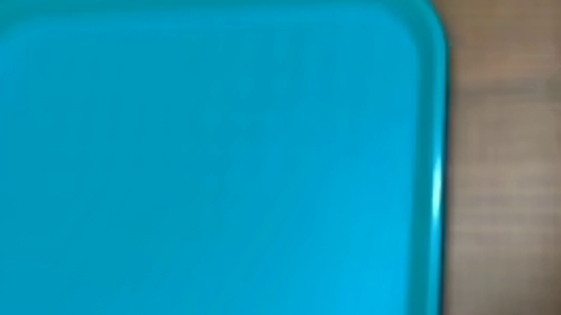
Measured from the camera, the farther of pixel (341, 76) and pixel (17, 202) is pixel (17, 202).
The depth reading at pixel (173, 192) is 37.2cm.
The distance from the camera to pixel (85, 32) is 40.9cm.
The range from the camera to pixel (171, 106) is 38.0cm.
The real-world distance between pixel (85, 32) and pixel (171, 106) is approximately 7.8cm.
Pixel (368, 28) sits 34.3cm from the camera.
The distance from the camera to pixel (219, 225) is 35.9cm.
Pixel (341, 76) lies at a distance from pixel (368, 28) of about 2.8cm.
